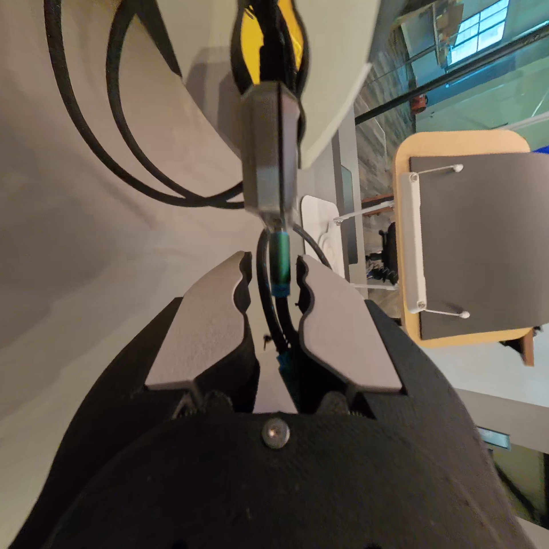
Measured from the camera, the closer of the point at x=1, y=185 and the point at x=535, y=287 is the point at x=1, y=185.
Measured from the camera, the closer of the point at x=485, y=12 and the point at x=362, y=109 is the point at x=362, y=109.
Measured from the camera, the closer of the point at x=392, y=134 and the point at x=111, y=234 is the point at x=111, y=234.
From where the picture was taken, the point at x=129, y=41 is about 212mm away.
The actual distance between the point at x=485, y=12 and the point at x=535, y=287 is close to 7010mm.
